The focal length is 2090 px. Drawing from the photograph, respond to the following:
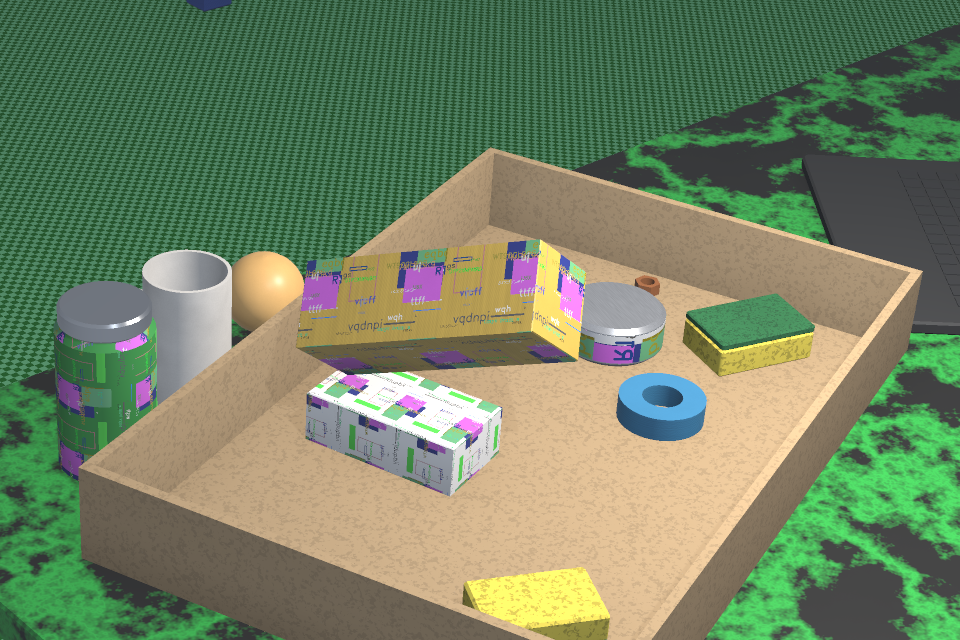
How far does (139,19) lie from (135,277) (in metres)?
0.971

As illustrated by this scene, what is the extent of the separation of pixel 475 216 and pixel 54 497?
1.710 ft

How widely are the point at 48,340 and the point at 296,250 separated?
1.427ft

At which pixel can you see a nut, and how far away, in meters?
[648, 284], 1.805 meters

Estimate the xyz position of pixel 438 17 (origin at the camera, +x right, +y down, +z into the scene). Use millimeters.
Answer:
(-79, -572, 3960)

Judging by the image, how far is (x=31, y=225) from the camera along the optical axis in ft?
10.308

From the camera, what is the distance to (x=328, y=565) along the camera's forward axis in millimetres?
1323

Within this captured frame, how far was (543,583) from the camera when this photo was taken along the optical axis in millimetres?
1391

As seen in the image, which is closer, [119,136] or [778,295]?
[778,295]

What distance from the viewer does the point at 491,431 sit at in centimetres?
154.6

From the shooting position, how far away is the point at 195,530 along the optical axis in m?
1.367

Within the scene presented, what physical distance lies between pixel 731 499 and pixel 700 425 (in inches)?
3.61

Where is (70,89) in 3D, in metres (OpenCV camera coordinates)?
(-0.699, -0.393, 3.570)

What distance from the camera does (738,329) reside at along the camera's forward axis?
1.694 meters

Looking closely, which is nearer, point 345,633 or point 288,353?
point 345,633

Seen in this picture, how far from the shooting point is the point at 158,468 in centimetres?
147.5

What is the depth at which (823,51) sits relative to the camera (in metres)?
3.942

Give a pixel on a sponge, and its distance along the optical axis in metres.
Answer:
[748, 334], 1.688 metres

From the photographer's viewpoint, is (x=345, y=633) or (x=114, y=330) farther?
(x=114, y=330)
